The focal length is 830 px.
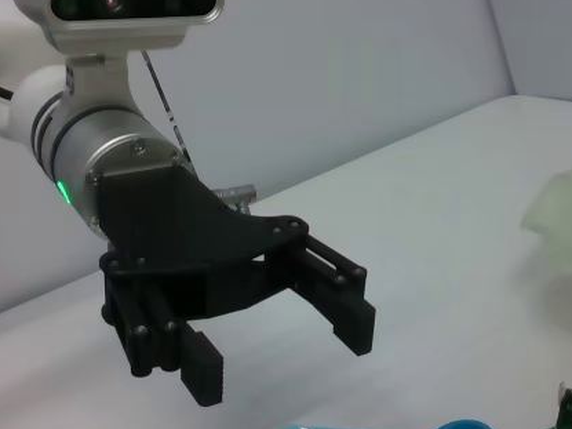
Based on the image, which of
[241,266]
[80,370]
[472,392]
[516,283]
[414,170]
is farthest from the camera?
[414,170]

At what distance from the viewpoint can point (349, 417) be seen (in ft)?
1.44

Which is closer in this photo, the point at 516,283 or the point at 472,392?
the point at 472,392

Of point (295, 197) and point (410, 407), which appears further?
point (295, 197)

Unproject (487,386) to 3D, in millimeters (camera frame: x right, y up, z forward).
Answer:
(102, -87, 420)

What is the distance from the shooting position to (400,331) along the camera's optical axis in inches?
19.79

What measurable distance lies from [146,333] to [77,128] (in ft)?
0.39

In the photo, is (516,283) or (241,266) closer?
(241,266)

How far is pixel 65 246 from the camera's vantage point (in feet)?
2.65

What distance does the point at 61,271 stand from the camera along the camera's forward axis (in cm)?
81.3

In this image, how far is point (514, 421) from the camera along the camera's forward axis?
1.270ft

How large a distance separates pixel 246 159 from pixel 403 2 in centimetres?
23.1

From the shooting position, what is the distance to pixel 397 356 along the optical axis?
18.77 inches

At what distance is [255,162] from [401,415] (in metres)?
0.48

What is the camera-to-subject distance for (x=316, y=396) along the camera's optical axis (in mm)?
468

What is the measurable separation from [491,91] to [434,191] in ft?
0.82

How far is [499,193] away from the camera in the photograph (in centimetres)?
65.2

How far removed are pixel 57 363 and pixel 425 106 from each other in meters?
0.47

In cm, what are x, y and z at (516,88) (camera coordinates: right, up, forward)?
(25.1, 13.7, 89.5)

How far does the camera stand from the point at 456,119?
88.8 centimetres

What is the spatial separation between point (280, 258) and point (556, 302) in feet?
0.63

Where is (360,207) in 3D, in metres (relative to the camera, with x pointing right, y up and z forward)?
(0.066, 0.006, 0.732)

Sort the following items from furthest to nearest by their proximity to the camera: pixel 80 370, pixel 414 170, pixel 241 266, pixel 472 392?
pixel 414 170
pixel 80 370
pixel 472 392
pixel 241 266
